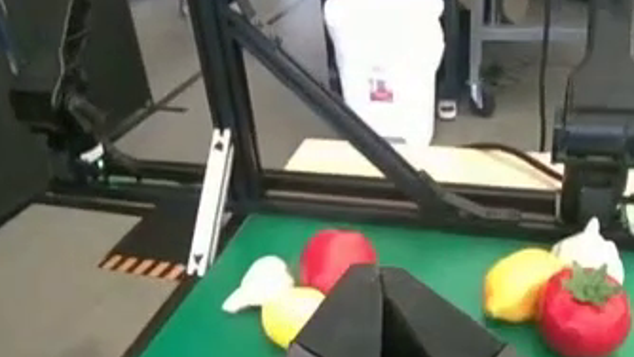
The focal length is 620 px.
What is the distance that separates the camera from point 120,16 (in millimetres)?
2991

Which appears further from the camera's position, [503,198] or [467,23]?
[467,23]

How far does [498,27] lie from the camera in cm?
277.2

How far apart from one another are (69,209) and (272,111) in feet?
3.342

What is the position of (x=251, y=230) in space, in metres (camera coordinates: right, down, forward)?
(-0.071, 0.057, 0.675)

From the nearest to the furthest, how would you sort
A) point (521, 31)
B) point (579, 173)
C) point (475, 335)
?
point (475, 335) < point (579, 173) < point (521, 31)

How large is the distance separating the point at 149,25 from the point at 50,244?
2.037 m

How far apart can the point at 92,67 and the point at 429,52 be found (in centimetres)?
153.8

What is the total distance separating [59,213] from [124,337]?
2.896 feet

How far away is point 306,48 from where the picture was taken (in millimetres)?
3259

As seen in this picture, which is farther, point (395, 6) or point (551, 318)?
point (395, 6)

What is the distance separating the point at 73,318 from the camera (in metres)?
1.900

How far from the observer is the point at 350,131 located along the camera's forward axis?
1.999ft

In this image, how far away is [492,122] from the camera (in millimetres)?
2717

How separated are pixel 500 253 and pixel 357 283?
52.7cm

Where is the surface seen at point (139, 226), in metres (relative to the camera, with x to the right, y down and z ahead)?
(-0.667, 0.183, 2.322)

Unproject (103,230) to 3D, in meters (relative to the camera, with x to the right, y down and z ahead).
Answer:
(-0.805, 0.198, 2.327)

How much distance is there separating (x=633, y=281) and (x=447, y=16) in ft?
7.432

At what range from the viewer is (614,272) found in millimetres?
517

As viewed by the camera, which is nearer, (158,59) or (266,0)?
(158,59)

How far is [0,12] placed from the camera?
2.305m

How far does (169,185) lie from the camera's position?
2.508 feet

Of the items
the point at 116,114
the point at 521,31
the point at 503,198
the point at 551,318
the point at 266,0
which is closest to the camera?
the point at 551,318
